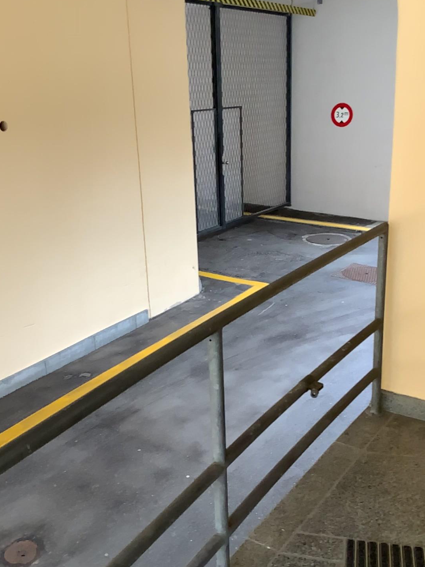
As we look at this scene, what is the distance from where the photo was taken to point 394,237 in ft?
9.25

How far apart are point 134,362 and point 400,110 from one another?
179 cm

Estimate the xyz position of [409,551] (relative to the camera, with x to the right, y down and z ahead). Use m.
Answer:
(0.67, 0.91, 2.15)

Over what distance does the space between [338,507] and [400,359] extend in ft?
2.89

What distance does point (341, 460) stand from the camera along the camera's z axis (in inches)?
106

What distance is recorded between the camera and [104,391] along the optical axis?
4.46ft

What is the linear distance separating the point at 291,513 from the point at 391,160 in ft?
5.02

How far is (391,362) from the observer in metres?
3.01

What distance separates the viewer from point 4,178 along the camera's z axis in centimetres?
501

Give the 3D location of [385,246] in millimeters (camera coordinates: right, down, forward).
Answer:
(792, -168, 2847)

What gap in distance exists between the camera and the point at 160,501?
12.6 ft

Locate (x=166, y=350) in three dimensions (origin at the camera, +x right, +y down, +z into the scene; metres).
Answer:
(-0.12, 0.17, 1.64)

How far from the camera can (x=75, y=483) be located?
160 inches

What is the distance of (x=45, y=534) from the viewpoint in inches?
143

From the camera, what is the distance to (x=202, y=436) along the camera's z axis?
4.58 meters
